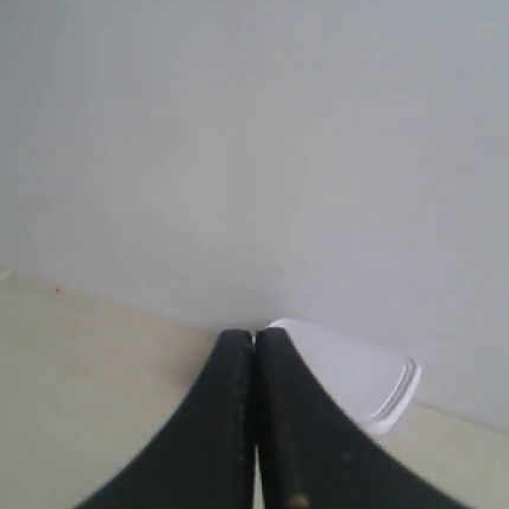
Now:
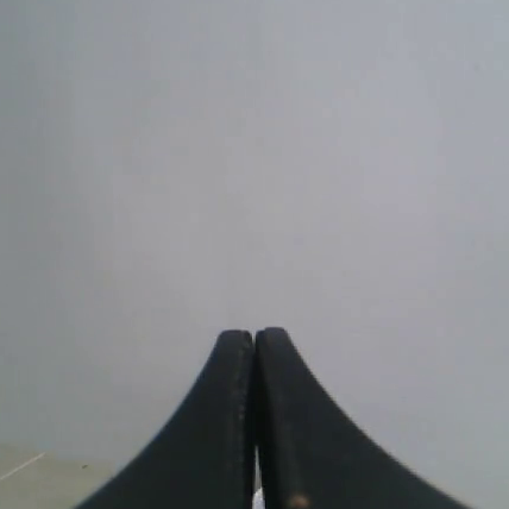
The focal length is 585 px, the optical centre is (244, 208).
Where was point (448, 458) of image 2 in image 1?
[462, 347]
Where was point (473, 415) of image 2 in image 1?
[502, 308]
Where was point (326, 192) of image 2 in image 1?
[372, 24]
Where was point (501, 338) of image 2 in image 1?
out of view
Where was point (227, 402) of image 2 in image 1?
on the gripper
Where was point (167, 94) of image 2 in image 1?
out of view
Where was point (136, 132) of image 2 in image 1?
out of view
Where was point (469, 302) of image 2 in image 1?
out of view
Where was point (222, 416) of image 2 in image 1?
on the gripper
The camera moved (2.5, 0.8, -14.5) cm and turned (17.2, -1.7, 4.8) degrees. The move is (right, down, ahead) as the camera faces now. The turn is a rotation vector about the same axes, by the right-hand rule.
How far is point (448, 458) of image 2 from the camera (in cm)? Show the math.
Match in image 1: (462, 347)
Lens distortion: small
With the camera's turn undone = (462, 347) rotated by (-17.2, 1.7, -4.8) degrees = (531, 533)
Disparity in x = 531 - 448 = 83 px
Pixels from centre = 531 - 244 = 287 px
Depth = (focal length × move right - pixels from centre × move ahead) / disparity = (585 × 2.5 - 287 × (-14.5)) / 83 = (1462.5 - (-4161.5)) / 83 = 5624 / 83 = 67.8 cm
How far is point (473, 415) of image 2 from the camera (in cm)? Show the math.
Match in image 1: (502, 308)
Lens distortion: small
With the camera's turn undone = (502, 308) rotated by (-17.2, 1.7, -4.8) degrees = (566, 481)
Disparity in x = 566 - 473 = 93 px
Pixels from centre = 566 - 244 = 322 px
Depth = (focal length × move right - pixels from centre × move ahead) / disparity = (585 × 2.5 - 322 × (-14.5)) / 93 = (1462.5 - (-4669)) / 93 = 6131.5 / 93 = 65.9 cm
